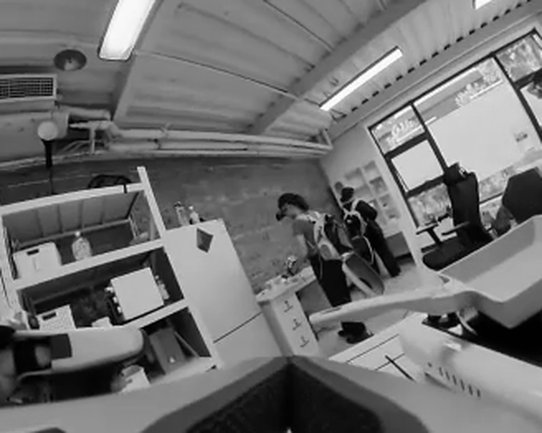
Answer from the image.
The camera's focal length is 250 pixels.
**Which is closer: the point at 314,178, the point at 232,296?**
the point at 232,296

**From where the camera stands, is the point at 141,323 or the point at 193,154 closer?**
the point at 141,323

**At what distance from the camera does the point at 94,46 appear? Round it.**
1.3m

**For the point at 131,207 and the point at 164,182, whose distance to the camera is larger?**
the point at 164,182

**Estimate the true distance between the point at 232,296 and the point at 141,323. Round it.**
0.7m

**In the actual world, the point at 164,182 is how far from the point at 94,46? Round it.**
1.4m

